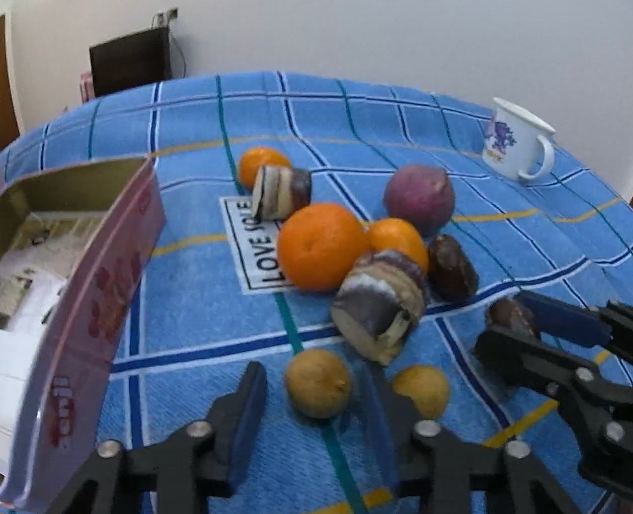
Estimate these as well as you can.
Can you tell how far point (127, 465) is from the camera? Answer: 5.4 cm
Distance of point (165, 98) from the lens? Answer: 29.7 cm
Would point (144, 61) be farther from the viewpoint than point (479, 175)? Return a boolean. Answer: true
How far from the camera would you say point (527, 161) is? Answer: 32.9 cm
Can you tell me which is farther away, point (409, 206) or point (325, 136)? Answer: point (325, 136)
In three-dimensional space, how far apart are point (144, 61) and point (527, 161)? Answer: 183.3 cm
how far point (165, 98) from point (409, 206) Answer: 30.3 cm
